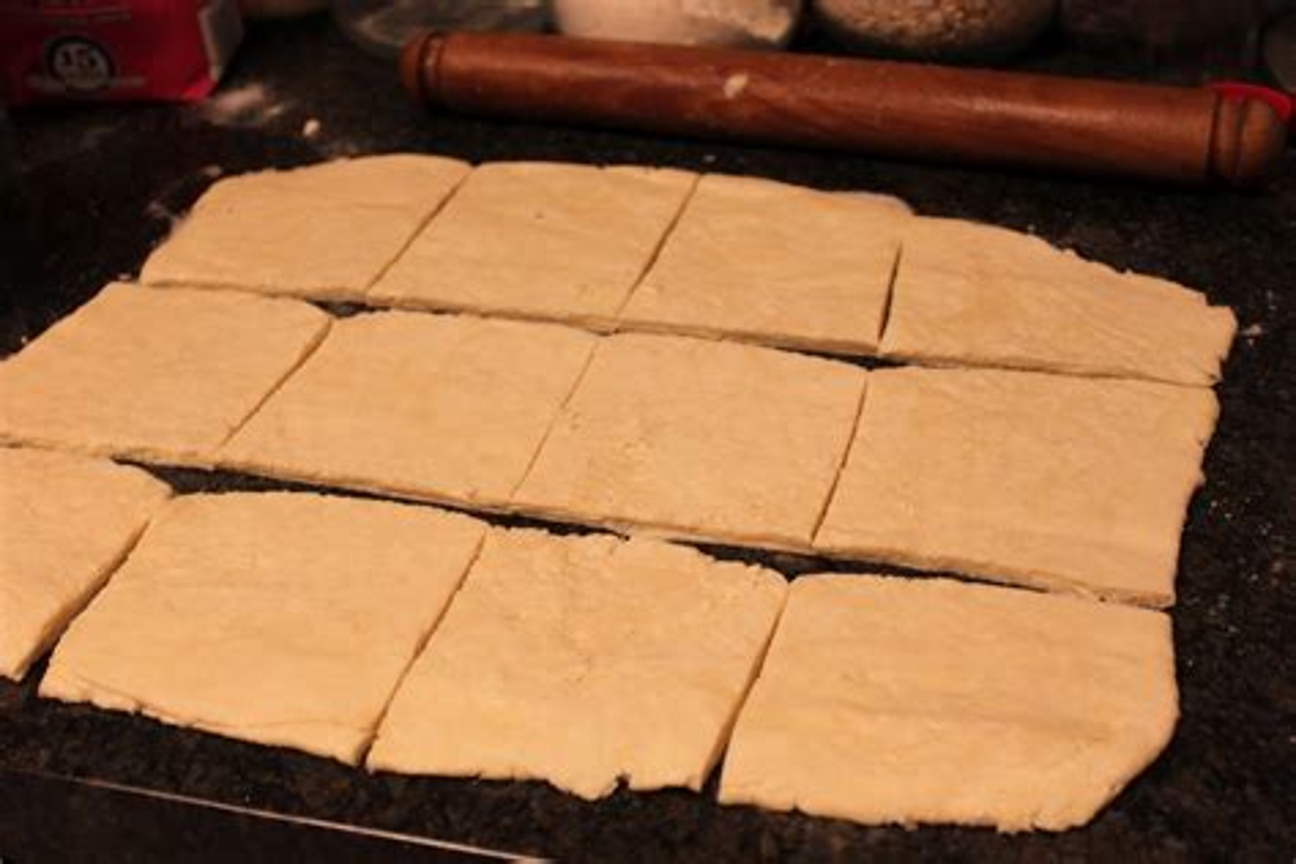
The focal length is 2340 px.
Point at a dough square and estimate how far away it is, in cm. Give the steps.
Location: (950, 706)
Endpoints: (742, 717), (1174, 695)
Size in pixels = √((1174 - 742)² + (717 - 695)²) = 433 px
Physical size ≈ 14.3 cm
Distance = focal length · physical size / size in pixels = 2340 · 14.3 / 433 = 77.3 cm
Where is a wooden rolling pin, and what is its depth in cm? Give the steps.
Location: (854, 108)
Endpoints: (403, 66), (1280, 140)
Size in pixels = √((1280 - 403)² + (140 - 66)²) = 880 px
Physical size ≈ 38.3 cm
Distance = focal length · physical size / size in pixels = 2340 · 38.3 / 880 = 101.8 cm
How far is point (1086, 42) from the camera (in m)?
1.096
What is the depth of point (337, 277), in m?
0.963
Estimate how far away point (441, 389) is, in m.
0.899
